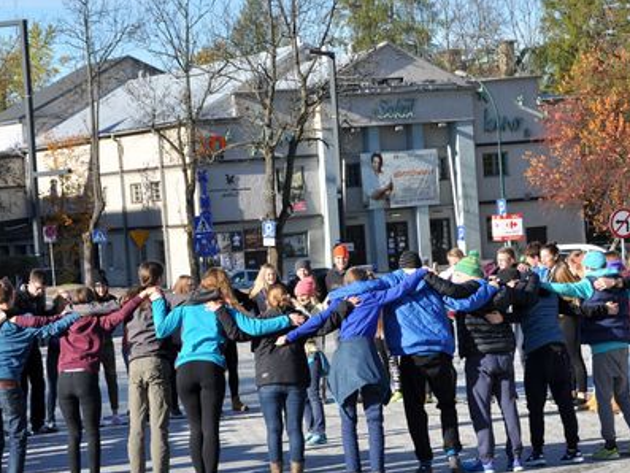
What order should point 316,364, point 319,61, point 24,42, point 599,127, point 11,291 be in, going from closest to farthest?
point 11,291 → point 316,364 → point 24,42 → point 319,61 → point 599,127

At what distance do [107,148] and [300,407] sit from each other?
199 ft

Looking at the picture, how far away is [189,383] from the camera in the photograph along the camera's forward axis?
1246 cm

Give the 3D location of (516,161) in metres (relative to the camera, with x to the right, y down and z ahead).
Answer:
(9.43, -3.53, 73.38)

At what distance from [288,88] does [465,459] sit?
5511cm

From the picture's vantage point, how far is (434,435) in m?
15.7

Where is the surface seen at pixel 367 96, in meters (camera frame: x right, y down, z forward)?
(2.34, -6.28, 69.70)

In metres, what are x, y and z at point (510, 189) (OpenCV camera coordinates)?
(9.08, -2.18, 72.93)

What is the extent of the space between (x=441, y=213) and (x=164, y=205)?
42.7ft

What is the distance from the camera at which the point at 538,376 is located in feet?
43.9

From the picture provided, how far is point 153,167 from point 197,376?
5730cm

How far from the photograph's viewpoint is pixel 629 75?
68.4 m

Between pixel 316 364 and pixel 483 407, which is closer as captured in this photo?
pixel 483 407

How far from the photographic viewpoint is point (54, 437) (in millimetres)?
17369

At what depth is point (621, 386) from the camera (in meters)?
13.6

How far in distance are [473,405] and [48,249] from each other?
58.0 metres

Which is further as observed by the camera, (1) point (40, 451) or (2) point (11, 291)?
(1) point (40, 451)

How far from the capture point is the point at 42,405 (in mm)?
17657

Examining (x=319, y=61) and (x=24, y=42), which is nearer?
(x=24, y=42)

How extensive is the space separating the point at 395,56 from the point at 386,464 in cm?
5851

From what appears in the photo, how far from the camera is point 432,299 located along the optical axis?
12865 mm

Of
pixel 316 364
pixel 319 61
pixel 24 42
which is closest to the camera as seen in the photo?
pixel 316 364

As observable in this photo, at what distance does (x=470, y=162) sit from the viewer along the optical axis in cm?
7172
